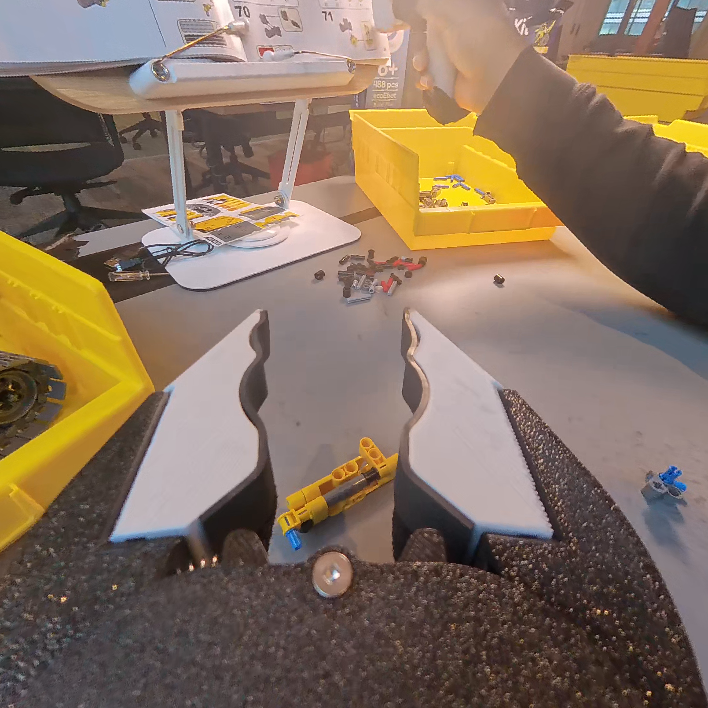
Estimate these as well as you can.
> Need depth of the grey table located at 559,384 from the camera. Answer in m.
approx. 0.262 m
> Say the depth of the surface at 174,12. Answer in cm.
approx. 23.5 cm
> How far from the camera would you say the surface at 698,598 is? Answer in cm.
approx. 16.6 cm
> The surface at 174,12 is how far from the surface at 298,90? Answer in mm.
approx. 114 mm
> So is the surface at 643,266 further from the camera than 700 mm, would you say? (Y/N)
N
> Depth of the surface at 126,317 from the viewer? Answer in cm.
approx. 29.8 cm
